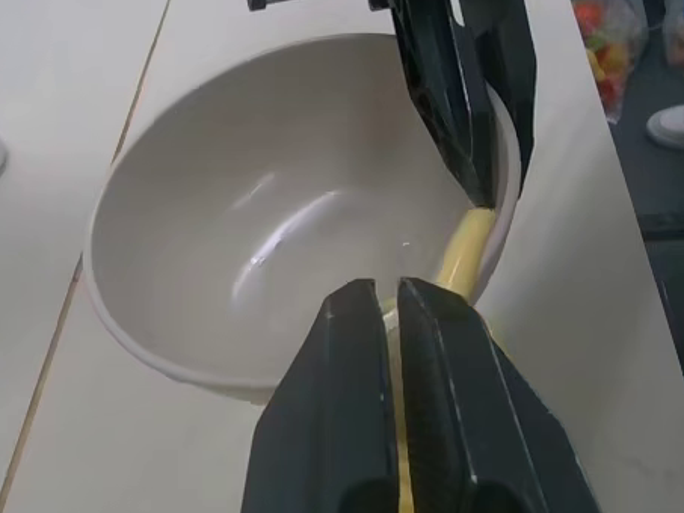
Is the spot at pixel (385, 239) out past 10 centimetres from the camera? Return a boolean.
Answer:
true
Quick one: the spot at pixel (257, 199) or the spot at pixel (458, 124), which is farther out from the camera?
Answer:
Probably the spot at pixel (257, 199).
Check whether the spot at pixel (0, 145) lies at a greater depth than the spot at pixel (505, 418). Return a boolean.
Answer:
true
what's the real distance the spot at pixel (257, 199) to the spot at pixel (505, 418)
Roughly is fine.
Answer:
Somewhere around 18 centimetres.
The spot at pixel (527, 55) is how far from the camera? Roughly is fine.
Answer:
Depth: 19 centimetres.
